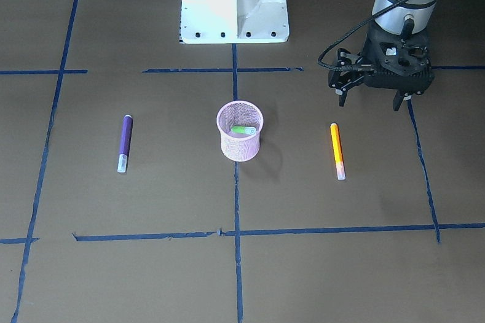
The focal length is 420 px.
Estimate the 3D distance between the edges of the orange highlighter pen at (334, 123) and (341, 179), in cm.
13.2
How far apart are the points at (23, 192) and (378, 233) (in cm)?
71.6
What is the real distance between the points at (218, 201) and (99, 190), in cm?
24.1
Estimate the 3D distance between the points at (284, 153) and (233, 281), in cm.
29.3
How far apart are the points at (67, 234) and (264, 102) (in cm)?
49.6
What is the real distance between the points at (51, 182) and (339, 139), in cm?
60.5
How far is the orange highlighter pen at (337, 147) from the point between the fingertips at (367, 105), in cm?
20.1
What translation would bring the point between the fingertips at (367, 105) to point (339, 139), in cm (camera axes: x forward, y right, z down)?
20.0, -1.4, 3.8
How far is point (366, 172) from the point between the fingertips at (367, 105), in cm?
21.9
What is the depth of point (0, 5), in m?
1.049
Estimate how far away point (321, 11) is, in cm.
108.2
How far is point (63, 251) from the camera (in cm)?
80.7
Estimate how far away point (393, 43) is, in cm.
55.6
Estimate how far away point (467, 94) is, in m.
1.004
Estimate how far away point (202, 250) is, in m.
0.819
